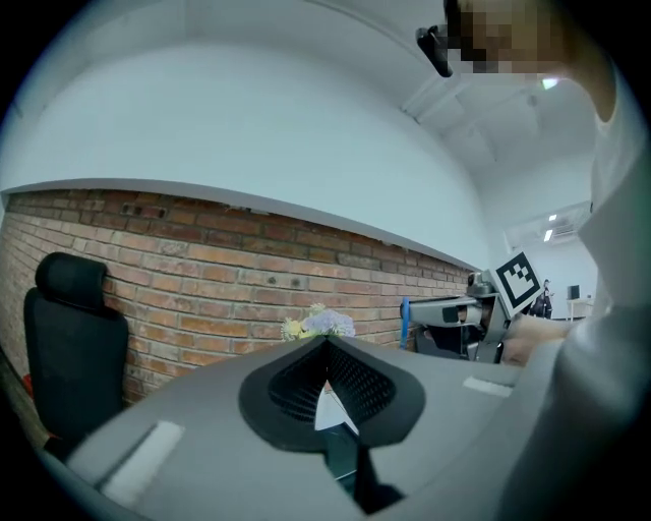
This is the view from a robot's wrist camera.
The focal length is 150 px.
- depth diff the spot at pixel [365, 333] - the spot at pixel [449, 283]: -14.8 inches
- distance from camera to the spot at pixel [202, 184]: 13.0 inches
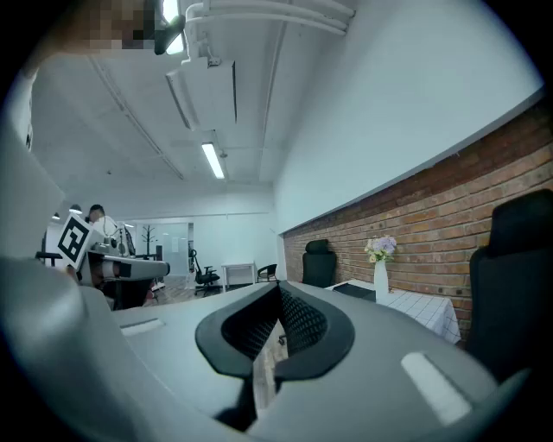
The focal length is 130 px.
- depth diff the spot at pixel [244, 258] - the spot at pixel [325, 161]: 86.7 inches
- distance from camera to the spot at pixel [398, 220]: 25.3 inches
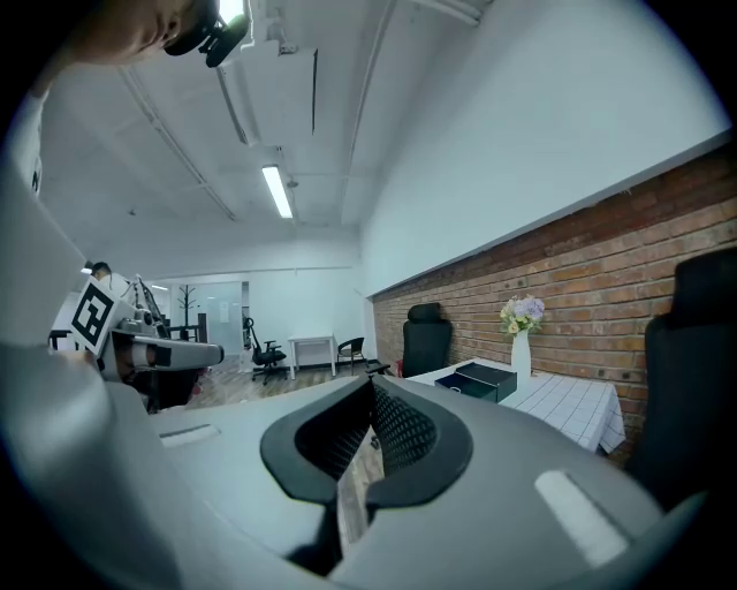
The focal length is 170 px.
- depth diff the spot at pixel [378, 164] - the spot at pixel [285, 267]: -48.6 inches
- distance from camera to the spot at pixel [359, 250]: 148.2 inches
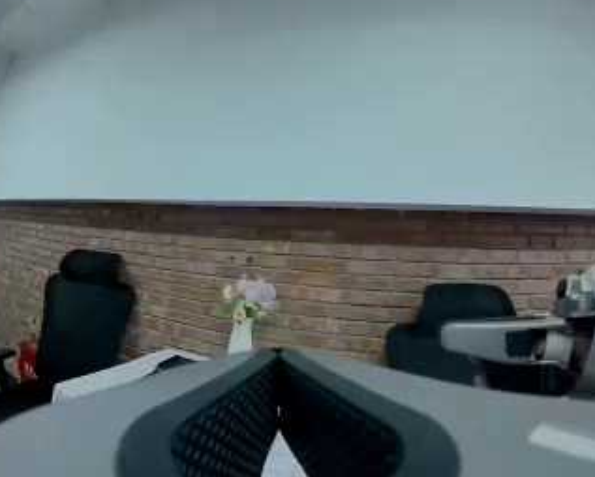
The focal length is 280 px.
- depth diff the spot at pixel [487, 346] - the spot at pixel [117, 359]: -41.4 inches
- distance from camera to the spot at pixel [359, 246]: 43.1 inches
